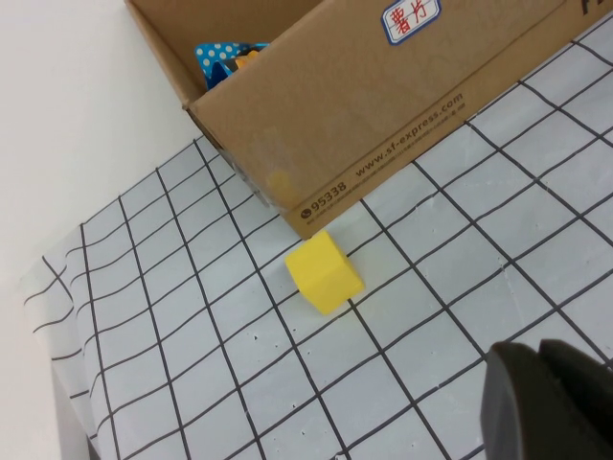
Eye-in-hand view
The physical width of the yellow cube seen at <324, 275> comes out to 4 cm.
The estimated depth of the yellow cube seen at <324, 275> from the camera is 38 cm.
